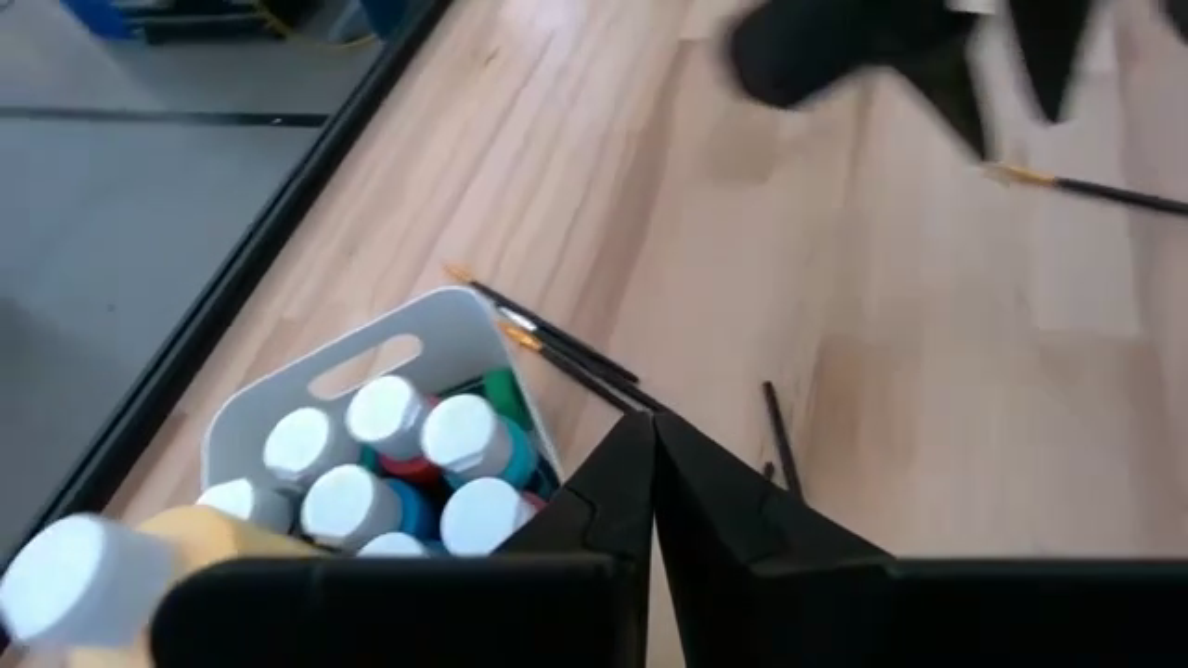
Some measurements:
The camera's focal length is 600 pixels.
If the image is revealed gradually from the bottom up, which of the yellow bottle @ [93, 574] or the small white-capped bottle @ [310, 446] appears first?
A) the yellow bottle B) the small white-capped bottle
A) the yellow bottle
Which half of the picture (right or left) would you mask so that the yellow bottle @ [93, 574] stays visible?
A) left B) right
B) right
A shout from the camera bounces off each object. Which of the small white-capped bottle @ [310, 446] or the yellow bottle @ [93, 574] sends its echo back quicker?
A) the small white-capped bottle B) the yellow bottle
B) the yellow bottle
The small white-capped bottle @ [310, 446] should sit in the middle of the final image. Trimming is not allowed, only adding canvas: which side, right or left?
A) left B) right
A) left
